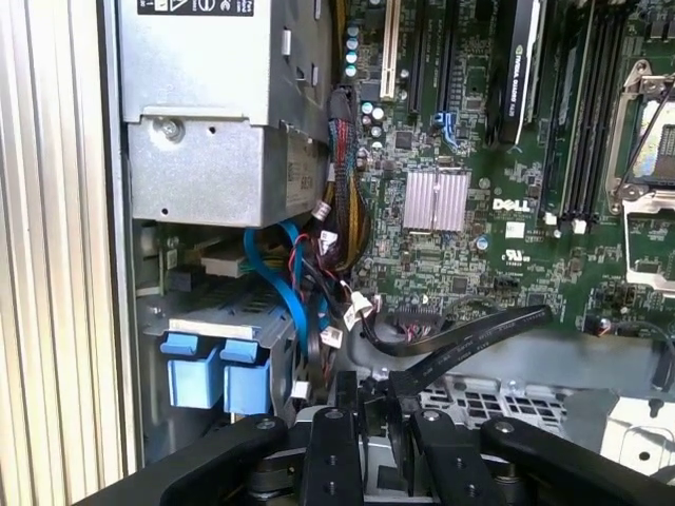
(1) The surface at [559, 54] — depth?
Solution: Depth: 27.5 cm.
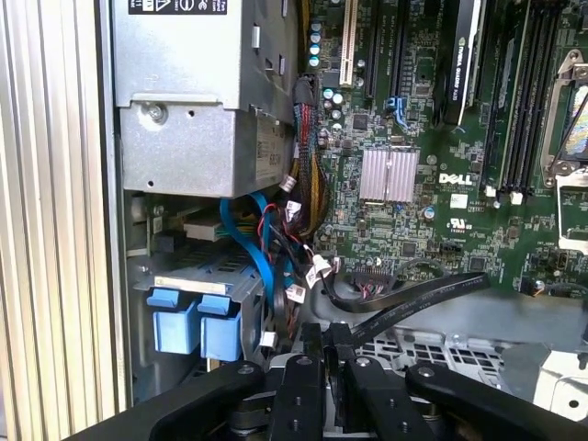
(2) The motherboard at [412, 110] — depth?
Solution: Depth: 29.2 cm.
